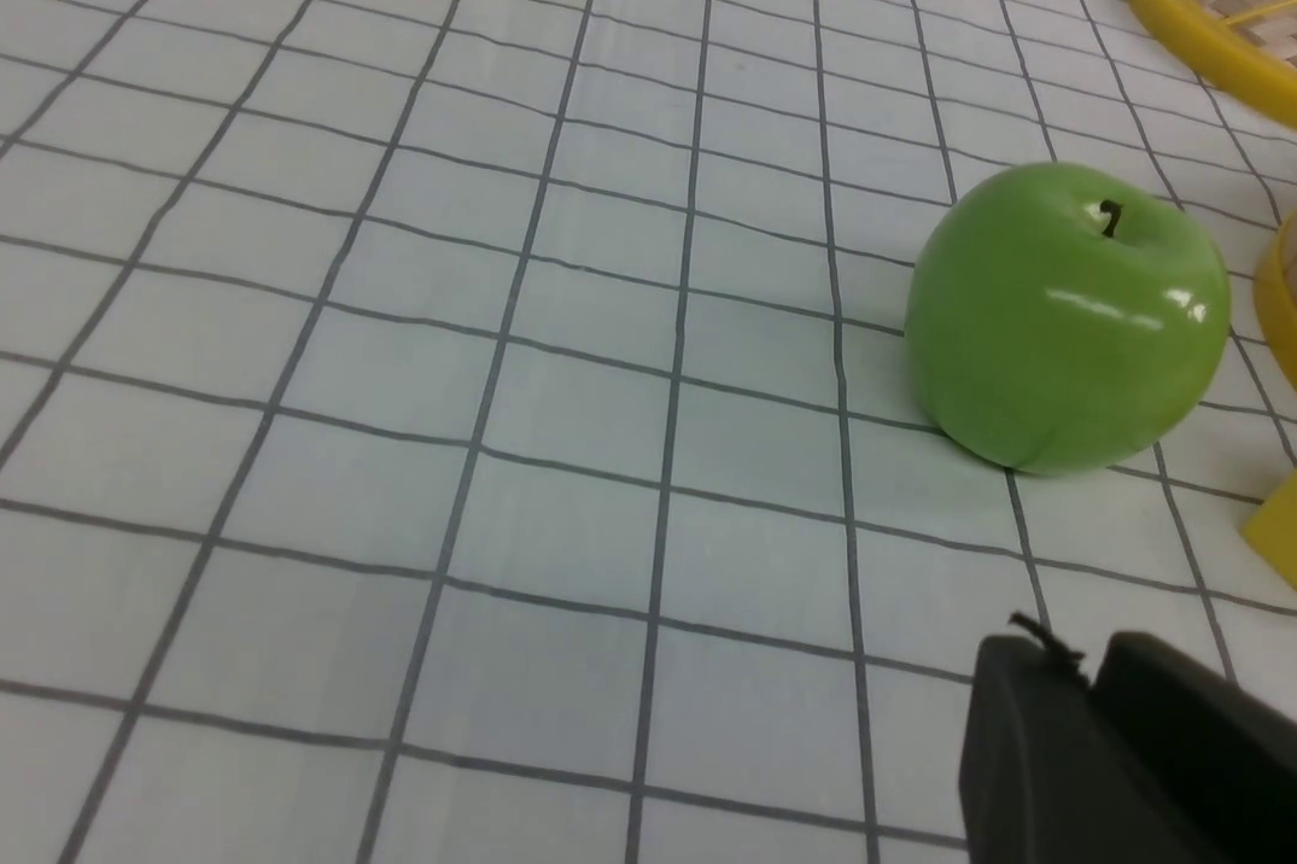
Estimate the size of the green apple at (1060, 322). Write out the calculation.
True size: about 7.7 cm
Edges: (921, 253), (1201, 393)
Apparent size = sqrt((1201 - 921)^2 + (393 - 253)^2) = 313 px
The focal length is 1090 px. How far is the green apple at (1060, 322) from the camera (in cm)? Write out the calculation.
Depth = focal length * true size / apparent size = 1090 * 7.7 / 313 = 26.8 cm
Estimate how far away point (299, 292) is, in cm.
29.2
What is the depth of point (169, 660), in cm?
21.6
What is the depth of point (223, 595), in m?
0.228
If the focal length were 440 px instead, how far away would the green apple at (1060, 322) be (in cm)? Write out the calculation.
Depth = focal length * true size / apparent size = 440 * 7.7 / 313 = 10.8 cm
